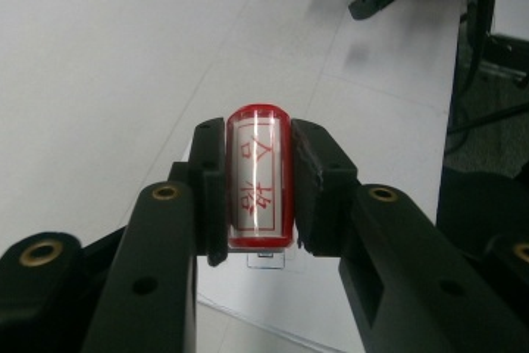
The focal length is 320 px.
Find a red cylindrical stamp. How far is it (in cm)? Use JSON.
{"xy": [259, 187], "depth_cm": 10.2}
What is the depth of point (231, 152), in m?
0.107
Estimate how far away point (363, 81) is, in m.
0.271
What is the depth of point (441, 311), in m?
0.049
